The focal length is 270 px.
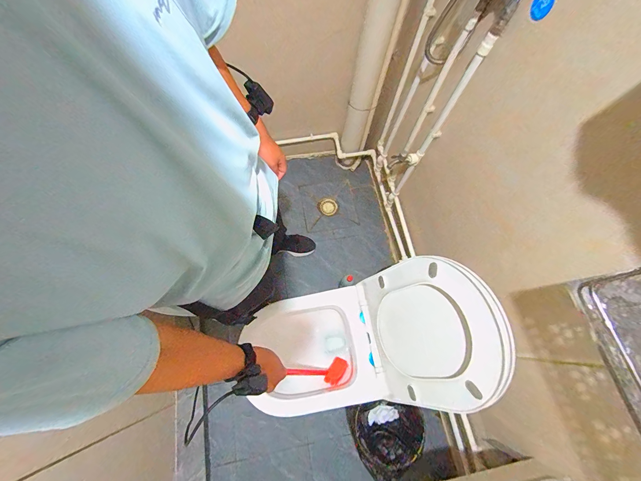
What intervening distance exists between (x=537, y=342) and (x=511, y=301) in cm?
10.6

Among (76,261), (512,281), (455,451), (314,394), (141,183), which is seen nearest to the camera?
(76,261)

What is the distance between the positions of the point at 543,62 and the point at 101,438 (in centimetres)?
133.2

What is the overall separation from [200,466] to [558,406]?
1209 millimetres

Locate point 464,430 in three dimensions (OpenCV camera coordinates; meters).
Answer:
(0.516, 0.680, 0.968)

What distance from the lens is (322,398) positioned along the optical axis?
856mm

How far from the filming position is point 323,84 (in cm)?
117.2

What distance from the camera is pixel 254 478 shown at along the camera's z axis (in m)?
1.083

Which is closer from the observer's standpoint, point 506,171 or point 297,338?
point 506,171

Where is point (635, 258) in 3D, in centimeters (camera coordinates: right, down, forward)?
(50.9, 2.9, 43.7)

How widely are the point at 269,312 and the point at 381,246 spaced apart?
69.1cm

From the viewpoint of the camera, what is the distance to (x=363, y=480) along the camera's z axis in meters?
1.081

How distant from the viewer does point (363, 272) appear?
137.9cm

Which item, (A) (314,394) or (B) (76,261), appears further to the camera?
(A) (314,394)

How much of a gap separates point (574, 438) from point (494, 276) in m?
0.380

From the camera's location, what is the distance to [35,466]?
0.541m

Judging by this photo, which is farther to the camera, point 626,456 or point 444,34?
point 444,34

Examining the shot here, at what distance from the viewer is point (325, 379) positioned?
94.6 centimetres

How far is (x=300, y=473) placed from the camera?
3.613ft

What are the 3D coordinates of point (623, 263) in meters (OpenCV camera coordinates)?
(0.509, 0.039, 0.455)

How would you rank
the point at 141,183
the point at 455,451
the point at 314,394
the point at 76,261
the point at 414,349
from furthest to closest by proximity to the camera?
the point at 455,451, the point at 314,394, the point at 414,349, the point at 141,183, the point at 76,261

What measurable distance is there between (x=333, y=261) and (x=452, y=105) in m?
0.863

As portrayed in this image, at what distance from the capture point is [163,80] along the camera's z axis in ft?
0.699
